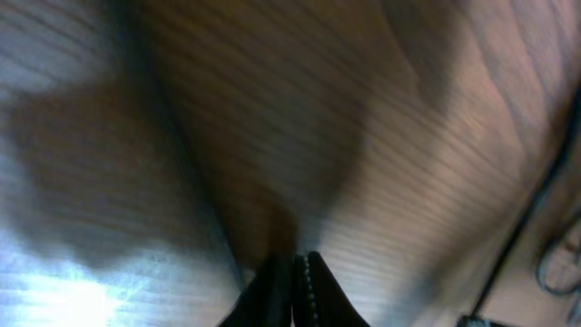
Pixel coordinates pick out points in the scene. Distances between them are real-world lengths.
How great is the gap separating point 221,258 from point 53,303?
0.04m

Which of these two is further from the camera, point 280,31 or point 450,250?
point 450,250

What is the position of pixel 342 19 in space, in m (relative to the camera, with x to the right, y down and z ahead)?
(0.012, -0.033, 0.068)

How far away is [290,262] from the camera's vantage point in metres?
0.10

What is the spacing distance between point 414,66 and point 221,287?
87mm

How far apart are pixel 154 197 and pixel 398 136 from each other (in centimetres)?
7.2

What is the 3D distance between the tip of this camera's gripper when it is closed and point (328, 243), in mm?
16

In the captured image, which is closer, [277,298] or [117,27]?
[117,27]

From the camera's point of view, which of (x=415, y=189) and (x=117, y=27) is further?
(x=415, y=189)

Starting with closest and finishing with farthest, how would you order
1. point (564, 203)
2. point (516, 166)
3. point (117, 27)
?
1. point (117, 27)
2. point (516, 166)
3. point (564, 203)

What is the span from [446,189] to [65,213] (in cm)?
12.2

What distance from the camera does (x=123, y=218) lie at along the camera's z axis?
0.07 metres

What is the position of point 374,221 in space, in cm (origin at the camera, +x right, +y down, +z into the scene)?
(3.0, 2.1, 10.7)

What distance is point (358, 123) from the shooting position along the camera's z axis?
8.4cm

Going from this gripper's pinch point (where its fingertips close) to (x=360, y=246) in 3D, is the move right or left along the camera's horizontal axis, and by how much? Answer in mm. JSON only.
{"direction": "right", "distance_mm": 26}

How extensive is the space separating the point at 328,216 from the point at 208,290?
44mm

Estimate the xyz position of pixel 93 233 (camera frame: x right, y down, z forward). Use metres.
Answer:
(-0.046, 0.016, 0.068)

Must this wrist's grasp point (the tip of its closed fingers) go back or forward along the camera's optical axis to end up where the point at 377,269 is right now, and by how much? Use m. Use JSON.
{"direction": "forward", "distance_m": 0.027}

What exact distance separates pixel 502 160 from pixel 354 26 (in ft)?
0.31

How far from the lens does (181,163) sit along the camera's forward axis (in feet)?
0.23

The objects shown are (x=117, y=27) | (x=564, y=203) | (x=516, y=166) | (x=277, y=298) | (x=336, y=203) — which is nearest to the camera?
(x=117, y=27)

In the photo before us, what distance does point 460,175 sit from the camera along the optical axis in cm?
11.6

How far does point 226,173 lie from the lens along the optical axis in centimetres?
7.5

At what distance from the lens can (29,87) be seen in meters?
0.05

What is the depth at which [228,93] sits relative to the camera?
0.215ft

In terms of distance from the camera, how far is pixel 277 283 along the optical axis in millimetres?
75

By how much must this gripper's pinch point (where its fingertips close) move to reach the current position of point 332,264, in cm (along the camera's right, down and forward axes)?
(1.6, 0.4, 1.4)
